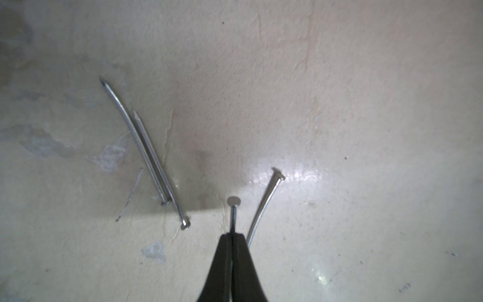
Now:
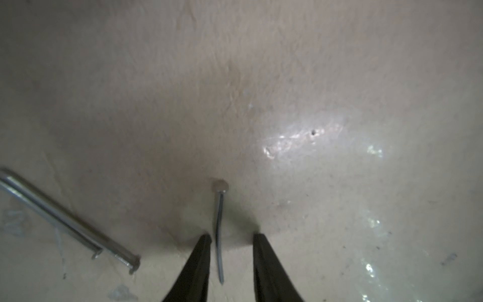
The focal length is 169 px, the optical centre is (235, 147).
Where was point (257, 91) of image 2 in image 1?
[323, 119]
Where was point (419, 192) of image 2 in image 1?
[396, 223]
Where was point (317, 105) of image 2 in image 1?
[353, 140]
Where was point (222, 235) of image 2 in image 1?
[261, 215]
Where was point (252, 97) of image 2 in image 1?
[320, 122]
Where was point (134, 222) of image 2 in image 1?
[203, 186]
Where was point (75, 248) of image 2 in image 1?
[144, 195]
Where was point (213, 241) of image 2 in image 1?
[251, 221]
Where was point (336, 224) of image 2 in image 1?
[339, 233]
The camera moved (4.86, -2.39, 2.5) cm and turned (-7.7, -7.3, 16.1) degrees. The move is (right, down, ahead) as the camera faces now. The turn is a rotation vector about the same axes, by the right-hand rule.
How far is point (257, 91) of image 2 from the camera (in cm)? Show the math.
Same point in image 1: (323, 119)
Lens distortion: small
With the camera's turn undone = (323, 119) rotated by (7.7, 7.3, -16.1) degrees = (341, 62)
Shift in x = 341 − 257 = 84 px
Pixels from centre = 341 − 235 = 106 px
Depth = (focal length × move right − pixels from centre × move ahead) / shift = (169 × 4.86 − 106 × 2.5) / 84 = (821.34 − 265) / 84 = 556.34 / 84 = 6.6 cm
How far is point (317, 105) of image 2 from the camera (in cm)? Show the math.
Same point in image 1: (353, 140)
Lens distortion: small
With the camera's turn undone = (353, 140) rotated by (7.7, 7.3, -16.1) degrees = (381, 75)
Shift in x = 381 − 317 = 64 px
Pixels from centre = 381 − 235 = 146 px
Depth = (focal length × move right − pixels from centre × move ahead) / shift = (169 × 4.86 − 146 × 2.5) / 64 = (821.34 − 365) / 64 = 456.34 / 64 = 7.1 cm
